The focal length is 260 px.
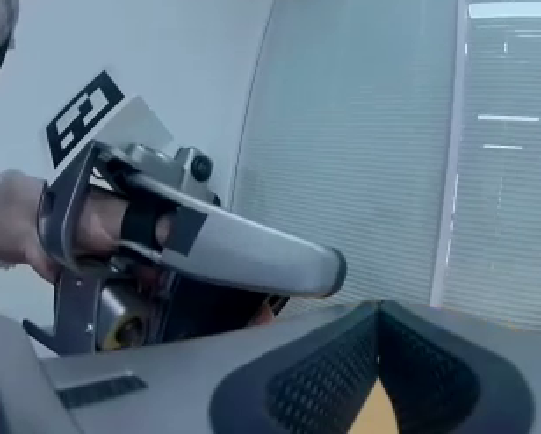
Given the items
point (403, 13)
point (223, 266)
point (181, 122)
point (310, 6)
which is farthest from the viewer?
point (181, 122)

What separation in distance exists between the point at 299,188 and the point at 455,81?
2.754 feet

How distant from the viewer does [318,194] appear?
1195mm

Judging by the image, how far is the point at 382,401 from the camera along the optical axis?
1.391ft

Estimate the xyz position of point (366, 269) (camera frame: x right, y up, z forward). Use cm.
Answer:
(36.8, -22.2, 103.0)

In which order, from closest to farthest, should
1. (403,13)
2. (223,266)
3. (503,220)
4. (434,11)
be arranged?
1. (223,266)
2. (503,220)
3. (434,11)
4. (403,13)

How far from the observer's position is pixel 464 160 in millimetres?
722

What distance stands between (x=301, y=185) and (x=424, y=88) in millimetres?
707

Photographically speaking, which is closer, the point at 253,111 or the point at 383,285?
the point at 383,285

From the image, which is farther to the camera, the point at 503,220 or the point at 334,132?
the point at 334,132

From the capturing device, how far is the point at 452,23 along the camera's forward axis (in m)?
0.694

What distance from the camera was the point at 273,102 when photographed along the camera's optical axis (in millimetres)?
1412

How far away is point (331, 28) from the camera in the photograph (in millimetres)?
1121

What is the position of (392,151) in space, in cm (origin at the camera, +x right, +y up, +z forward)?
(45.9, 24.6, 92.8)

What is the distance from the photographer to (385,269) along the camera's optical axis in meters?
0.968

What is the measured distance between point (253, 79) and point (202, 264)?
1633 mm

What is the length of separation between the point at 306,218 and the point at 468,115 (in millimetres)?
827

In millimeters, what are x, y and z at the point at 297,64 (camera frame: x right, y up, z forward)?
(99, 800, 1283)

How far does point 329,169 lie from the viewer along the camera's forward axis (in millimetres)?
1149

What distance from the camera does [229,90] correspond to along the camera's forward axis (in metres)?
1.634

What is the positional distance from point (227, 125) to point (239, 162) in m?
0.262

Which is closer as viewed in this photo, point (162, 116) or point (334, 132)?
point (334, 132)

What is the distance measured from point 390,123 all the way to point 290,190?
585mm
